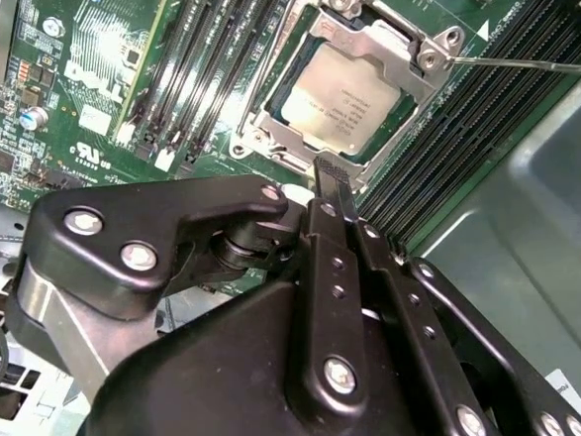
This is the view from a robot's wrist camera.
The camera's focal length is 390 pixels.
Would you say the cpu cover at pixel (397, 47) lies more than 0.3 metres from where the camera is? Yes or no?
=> no
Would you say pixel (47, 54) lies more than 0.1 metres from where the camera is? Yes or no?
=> yes
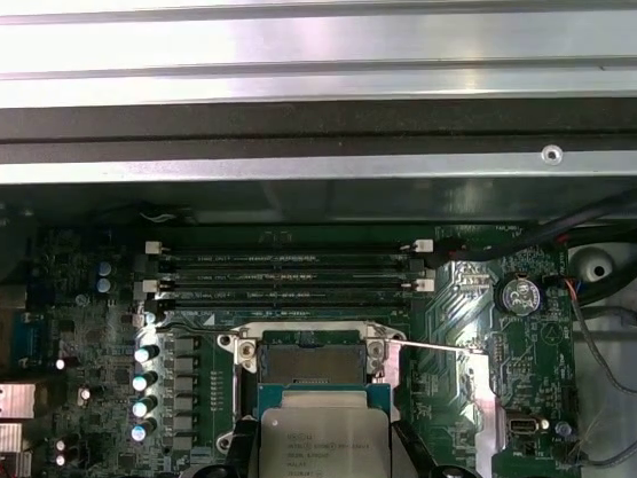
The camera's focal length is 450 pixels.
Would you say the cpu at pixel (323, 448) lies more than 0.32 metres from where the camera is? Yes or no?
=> no
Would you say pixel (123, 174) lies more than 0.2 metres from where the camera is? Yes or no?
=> no
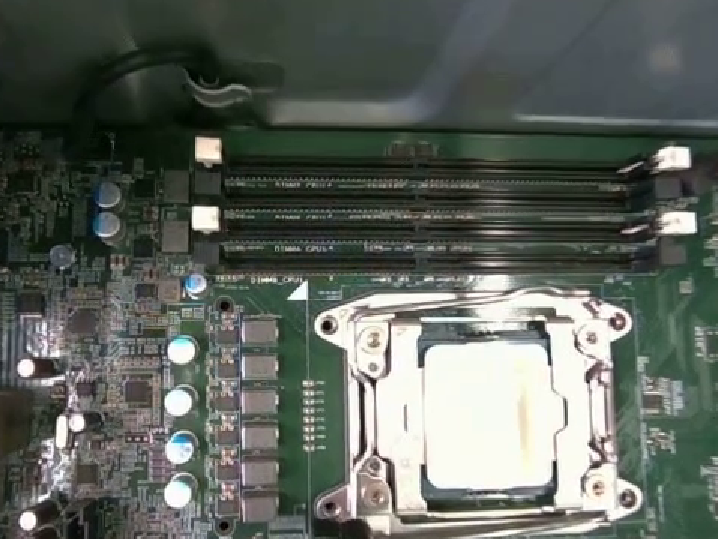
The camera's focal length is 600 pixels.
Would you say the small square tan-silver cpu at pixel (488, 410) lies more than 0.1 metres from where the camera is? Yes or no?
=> yes
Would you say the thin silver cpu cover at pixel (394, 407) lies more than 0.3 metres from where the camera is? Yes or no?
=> no
